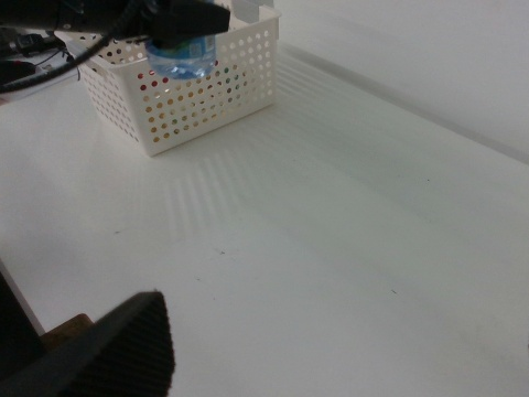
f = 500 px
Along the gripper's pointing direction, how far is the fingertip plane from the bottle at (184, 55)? 36.6 cm
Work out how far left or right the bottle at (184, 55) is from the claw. 14.2 cm to the left
